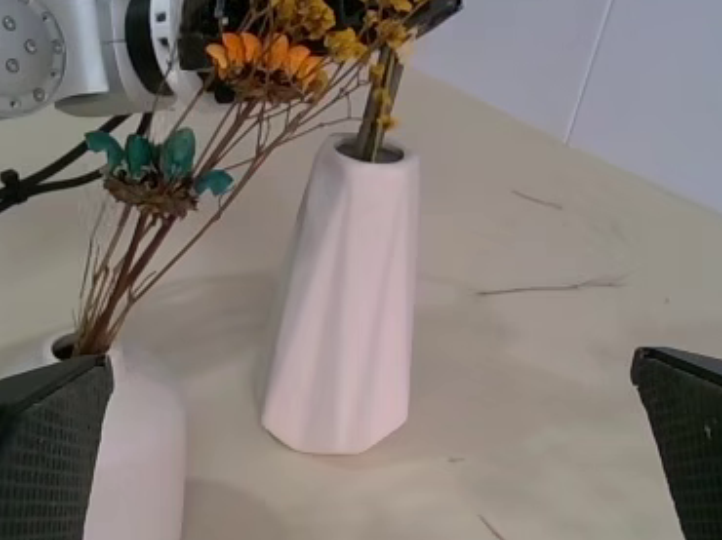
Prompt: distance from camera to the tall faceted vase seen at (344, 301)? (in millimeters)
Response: I'd say 333 millimeters.

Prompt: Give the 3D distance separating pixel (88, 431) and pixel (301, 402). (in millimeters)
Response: Somewhere around 264 millimeters.

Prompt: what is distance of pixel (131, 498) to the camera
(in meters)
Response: Pixel (131, 498) sits about 0.255 meters away.

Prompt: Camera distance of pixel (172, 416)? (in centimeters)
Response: Depth: 26.4 centimeters.

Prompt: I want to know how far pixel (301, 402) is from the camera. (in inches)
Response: Looks like 13.9 inches.

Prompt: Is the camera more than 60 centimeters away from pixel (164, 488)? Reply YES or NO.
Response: NO.

